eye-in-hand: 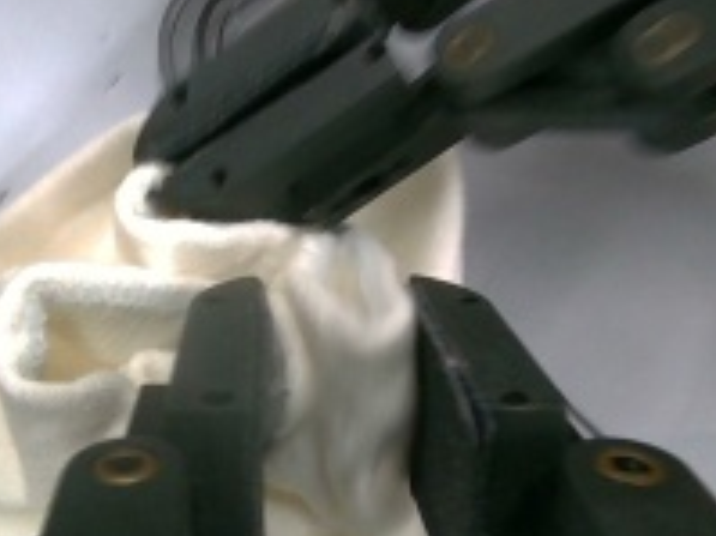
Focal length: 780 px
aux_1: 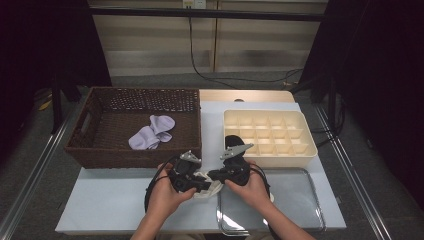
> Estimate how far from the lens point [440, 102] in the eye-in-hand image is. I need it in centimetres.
~10.4 centimeters.
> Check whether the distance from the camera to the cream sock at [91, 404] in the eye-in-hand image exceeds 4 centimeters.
Yes.
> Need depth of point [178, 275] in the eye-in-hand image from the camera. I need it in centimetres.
~9.8 centimeters.
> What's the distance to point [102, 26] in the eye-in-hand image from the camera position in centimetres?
~15.5 centimeters.
